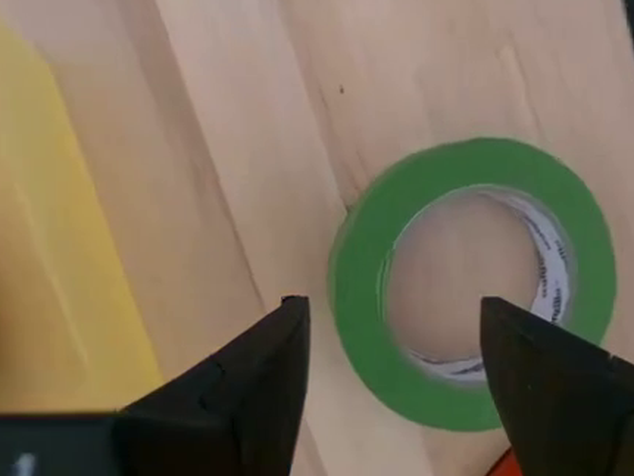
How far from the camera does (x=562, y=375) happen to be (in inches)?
2.64

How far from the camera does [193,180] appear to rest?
203 millimetres

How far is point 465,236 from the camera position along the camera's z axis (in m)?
0.212

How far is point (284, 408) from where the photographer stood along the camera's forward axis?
0.082m

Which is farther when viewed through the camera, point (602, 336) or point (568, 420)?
point (602, 336)

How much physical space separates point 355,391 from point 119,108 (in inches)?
6.17

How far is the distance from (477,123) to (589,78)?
5.9 centimetres

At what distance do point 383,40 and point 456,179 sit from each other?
0.229 feet

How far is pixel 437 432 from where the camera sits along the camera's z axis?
22.0 cm

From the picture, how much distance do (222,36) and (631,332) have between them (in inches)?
9.28

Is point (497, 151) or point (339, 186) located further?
point (339, 186)

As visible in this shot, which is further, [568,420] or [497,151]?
[497,151]

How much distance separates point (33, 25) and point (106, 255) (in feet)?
0.308

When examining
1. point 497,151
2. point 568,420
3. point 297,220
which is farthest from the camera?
point 297,220

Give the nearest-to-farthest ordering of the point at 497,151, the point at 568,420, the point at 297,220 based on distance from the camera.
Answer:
1. the point at 568,420
2. the point at 497,151
3. the point at 297,220

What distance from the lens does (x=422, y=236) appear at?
0.212 m

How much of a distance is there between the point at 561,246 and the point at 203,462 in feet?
0.610

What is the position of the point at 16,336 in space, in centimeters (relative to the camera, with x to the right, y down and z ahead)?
(-12.1, 4.0, 20.2)

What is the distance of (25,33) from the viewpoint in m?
0.194

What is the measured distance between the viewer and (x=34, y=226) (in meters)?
0.199

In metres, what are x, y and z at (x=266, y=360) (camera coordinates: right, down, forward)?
(-0.008, 0.019, 0.075)

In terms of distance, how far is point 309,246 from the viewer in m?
0.209

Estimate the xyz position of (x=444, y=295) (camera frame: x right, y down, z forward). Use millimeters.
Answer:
(58, 26, 212)
